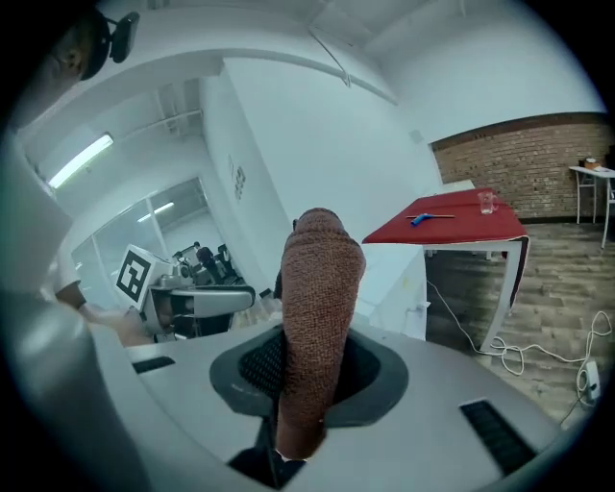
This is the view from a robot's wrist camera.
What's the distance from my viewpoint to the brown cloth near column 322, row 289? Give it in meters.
Roughly 0.069 m from the viewpoint.
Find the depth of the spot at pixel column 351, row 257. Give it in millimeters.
Approximately 76 mm.
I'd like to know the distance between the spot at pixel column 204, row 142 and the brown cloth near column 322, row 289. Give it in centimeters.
Around 309.4 cm, point to point.
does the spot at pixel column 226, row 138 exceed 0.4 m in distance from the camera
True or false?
true
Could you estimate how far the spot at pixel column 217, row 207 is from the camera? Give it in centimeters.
Its depth is about 200.5 cm.
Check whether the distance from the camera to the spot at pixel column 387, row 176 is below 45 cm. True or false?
false
